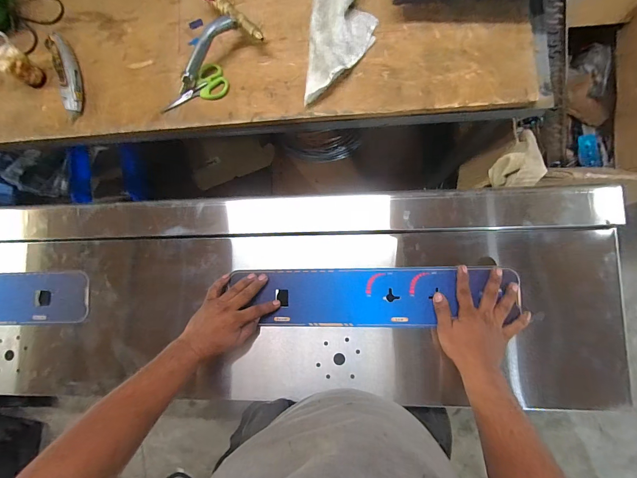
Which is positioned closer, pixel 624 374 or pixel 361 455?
pixel 361 455

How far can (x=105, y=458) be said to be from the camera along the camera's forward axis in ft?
1.06

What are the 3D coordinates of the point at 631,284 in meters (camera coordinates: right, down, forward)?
(1.216, 0.182, 1.226)

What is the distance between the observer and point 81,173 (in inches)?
42.83

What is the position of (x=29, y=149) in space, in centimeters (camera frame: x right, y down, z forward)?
(-105.8, -32.6, 114.0)

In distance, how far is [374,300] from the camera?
0.53m

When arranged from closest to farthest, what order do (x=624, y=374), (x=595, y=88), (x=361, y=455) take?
(x=361, y=455)
(x=624, y=374)
(x=595, y=88)

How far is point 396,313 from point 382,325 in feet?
0.10

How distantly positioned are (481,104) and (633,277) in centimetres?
123.7

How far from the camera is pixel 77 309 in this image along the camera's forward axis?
575 millimetres

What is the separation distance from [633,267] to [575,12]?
3.078 ft

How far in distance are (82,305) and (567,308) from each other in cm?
86.0

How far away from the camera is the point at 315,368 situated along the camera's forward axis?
0.52m

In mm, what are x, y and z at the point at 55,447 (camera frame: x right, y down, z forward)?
(-274, 217, 312)

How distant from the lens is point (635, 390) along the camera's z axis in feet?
3.80

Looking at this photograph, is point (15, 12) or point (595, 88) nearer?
point (15, 12)

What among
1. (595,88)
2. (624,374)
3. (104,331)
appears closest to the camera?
(624,374)

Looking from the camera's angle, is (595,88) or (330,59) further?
(595,88)

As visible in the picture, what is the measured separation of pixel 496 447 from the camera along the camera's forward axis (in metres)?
0.36

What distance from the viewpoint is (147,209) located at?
1.832 feet

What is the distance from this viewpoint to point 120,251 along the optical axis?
1.893 ft

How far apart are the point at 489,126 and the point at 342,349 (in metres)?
0.62

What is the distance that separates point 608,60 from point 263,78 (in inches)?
39.14
